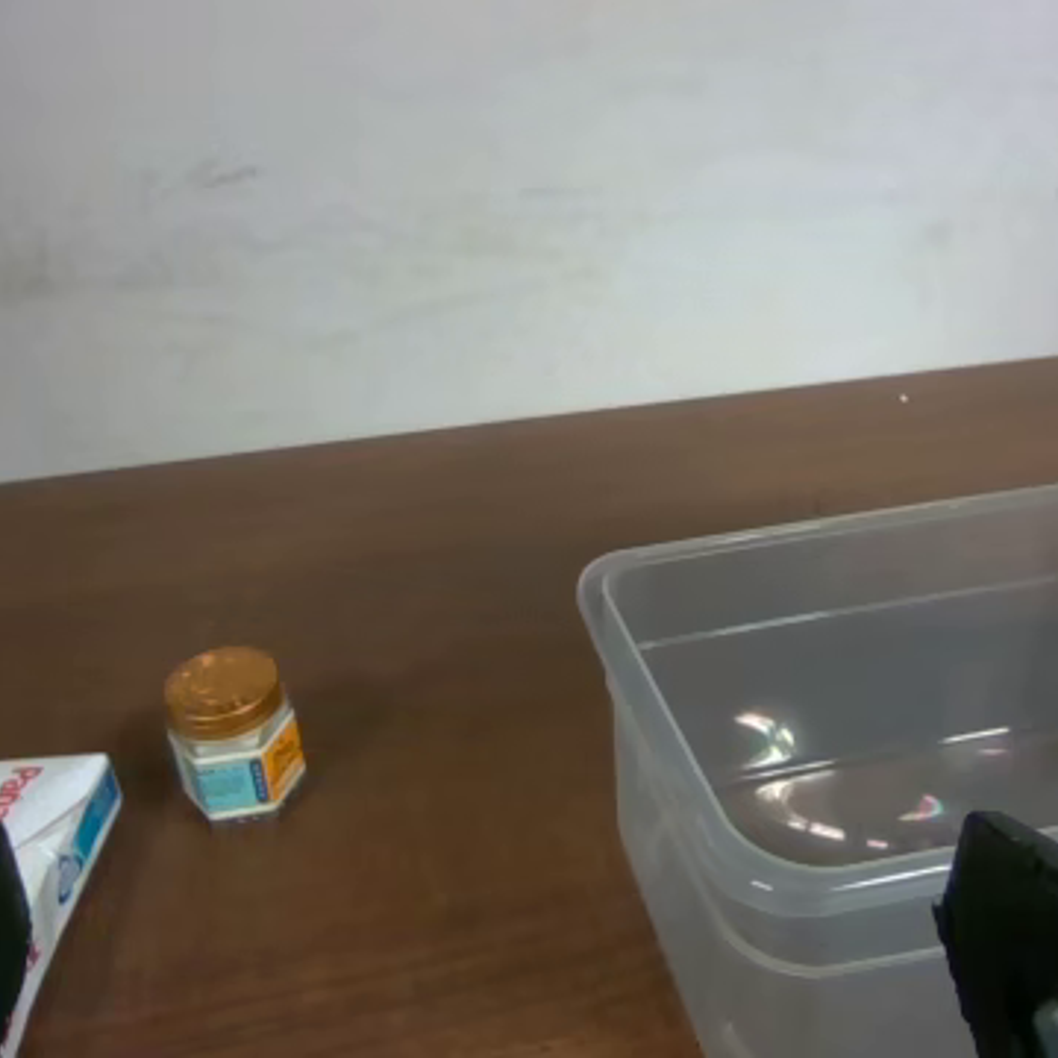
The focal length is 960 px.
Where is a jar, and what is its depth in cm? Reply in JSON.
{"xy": [233, 733], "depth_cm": 31.8}
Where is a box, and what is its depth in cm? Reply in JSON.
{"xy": [891, 671], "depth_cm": 32.3}
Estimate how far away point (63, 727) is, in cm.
38.8
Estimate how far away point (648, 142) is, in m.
0.574
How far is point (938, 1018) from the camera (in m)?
0.226
